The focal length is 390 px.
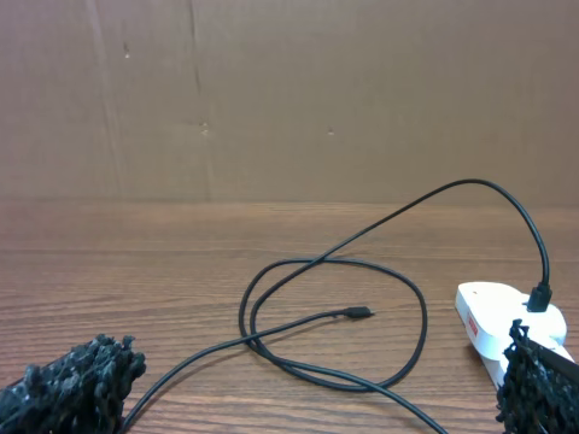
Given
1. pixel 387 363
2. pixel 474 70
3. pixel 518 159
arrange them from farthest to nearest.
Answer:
pixel 518 159 > pixel 474 70 > pixel 387 363

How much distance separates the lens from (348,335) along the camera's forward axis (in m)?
0.358

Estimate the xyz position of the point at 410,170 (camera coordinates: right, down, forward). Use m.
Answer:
(0.190, -0.072, 0.598)

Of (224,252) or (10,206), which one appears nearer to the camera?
(224,252)

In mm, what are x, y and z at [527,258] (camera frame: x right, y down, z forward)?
(295, 52, 460)

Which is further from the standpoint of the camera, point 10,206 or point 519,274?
point 10,206

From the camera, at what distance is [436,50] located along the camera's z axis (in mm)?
525

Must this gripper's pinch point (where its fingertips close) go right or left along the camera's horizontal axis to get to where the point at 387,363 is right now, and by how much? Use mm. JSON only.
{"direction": "right", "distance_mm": 76}

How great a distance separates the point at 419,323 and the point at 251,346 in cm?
15.9

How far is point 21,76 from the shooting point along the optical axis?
23.67 inches

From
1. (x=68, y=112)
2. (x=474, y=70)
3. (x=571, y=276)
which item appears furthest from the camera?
(x=68, y=112)

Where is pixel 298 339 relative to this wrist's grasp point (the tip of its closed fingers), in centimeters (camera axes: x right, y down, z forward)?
(0.1, 7.7, 26.2)

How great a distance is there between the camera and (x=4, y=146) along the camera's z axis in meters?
0.650

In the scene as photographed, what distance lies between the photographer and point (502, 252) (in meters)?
0.474

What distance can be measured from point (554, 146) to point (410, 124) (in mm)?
223

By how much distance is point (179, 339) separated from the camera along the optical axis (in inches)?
14.37

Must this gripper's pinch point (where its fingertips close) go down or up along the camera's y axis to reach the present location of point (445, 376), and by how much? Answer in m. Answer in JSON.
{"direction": "down", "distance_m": 0.096}

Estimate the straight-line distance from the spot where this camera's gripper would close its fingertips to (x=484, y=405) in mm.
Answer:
259

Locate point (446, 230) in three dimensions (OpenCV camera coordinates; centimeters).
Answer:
(22.1, 1.9, 53.2)

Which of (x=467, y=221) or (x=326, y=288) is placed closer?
(x=326, y=288)

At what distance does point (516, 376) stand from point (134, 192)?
655 mm

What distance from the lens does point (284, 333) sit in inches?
14.34

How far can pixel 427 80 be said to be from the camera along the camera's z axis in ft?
1.780

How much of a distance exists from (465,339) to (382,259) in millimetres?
147

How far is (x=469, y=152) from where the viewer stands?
1.894 feet

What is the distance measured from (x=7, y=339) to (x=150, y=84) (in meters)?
0.375

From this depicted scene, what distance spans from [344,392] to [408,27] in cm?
46.5
